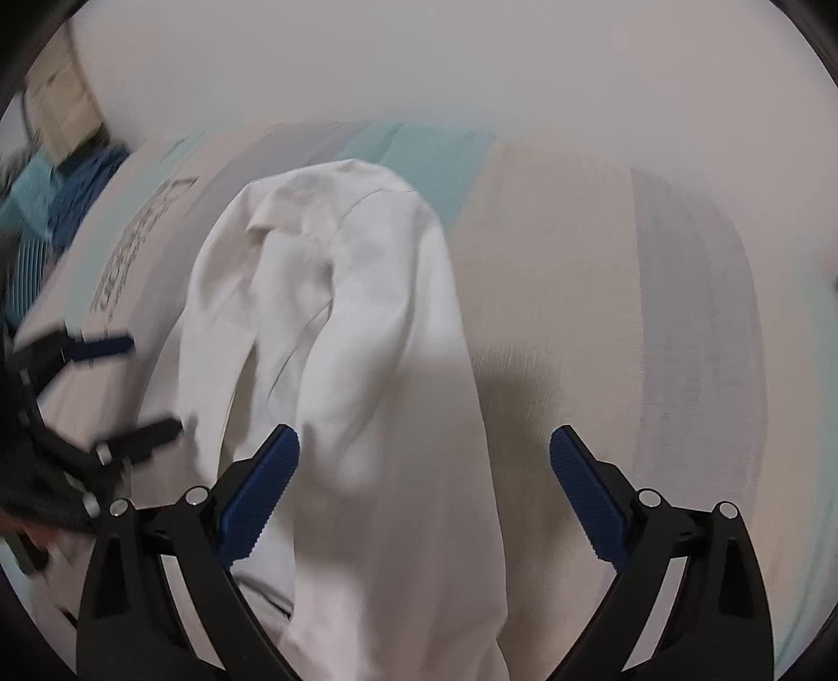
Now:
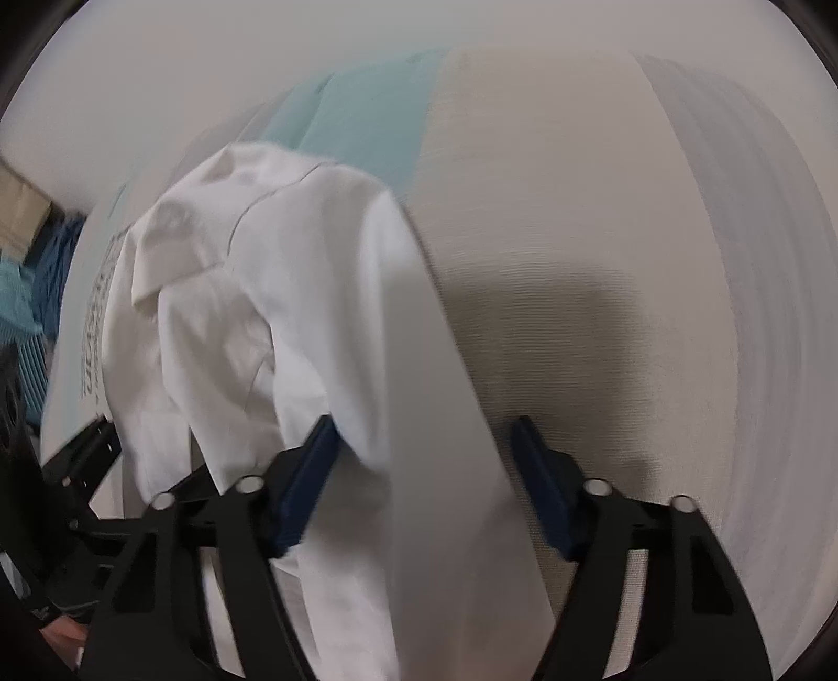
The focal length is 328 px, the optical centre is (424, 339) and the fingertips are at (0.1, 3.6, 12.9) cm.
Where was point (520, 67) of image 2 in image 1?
[544, 168]
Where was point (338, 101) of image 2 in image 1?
[406, 150]
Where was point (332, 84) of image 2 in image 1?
[402, 132]
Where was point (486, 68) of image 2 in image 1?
[520, 162]
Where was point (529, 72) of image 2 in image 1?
[549, 173]
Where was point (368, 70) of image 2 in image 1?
[433, 133]
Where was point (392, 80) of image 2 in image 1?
[450, 149]
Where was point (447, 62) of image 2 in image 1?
[494, 148]
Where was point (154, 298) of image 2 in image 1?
[263, 233]
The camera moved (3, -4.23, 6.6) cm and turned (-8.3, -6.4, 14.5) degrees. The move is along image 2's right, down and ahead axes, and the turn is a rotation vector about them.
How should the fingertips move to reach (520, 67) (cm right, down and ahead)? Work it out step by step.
In image 1: (544, 168)
Lens distortion: too large to triangulate
Depth by eye ≈ 15.0 cm
Right of the camera ≈ 6.3 cm
Down from the camera ≈ -17.7 cm
From the fingertips = (right, down, depth) − fingertips = (6.3, -17.7, 15.0) − (0.1, 3.6, 12.9) = (6.2, -21.3, 2.1) cm
Would closing now pinch that exact spot? no
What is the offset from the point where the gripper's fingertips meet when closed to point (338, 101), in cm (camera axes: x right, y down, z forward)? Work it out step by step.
In image 1: (406, 150)
Lens distortion: too large to triangulate
Depth by eye ≈ 18.3 cm
Right of the camera ≈ -6.2 cm
Down from the camera ≈ -17.1 cm
From the fingertips = (right, down, depth) − fingertips = (-6.2, -17.1, 18.3) − (0.1, 3.6, 12.9) = (-6.3, -20.7, 5.4) cm
Would closing now pinch that exact spot? no
